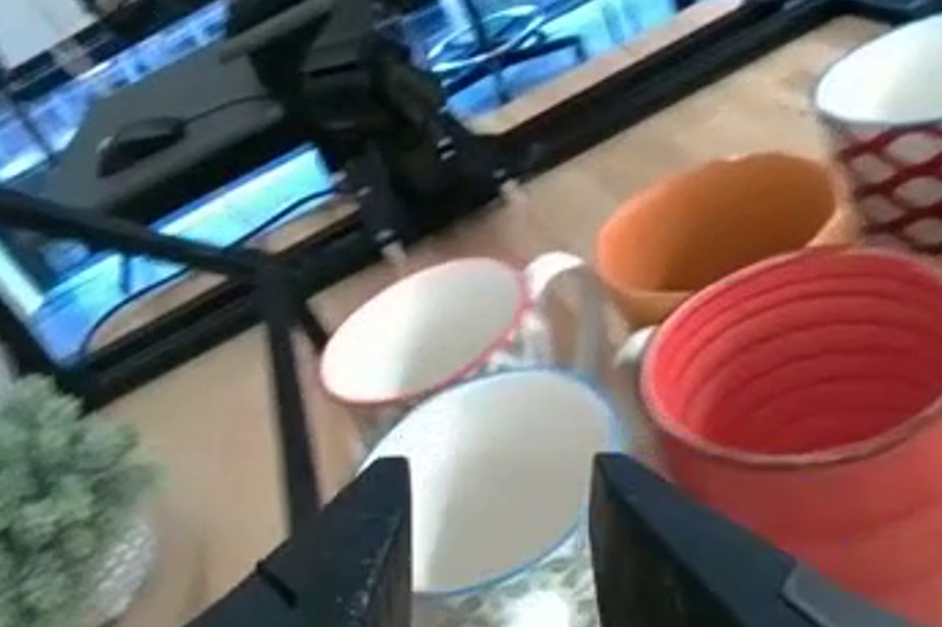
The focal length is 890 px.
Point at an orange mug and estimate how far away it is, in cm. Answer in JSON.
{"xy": [751, 206], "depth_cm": 33.8}
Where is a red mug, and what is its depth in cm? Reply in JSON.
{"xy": [820, 384], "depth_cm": 28.1}
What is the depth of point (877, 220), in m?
0.324
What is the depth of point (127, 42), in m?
0.518
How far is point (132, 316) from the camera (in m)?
0.826
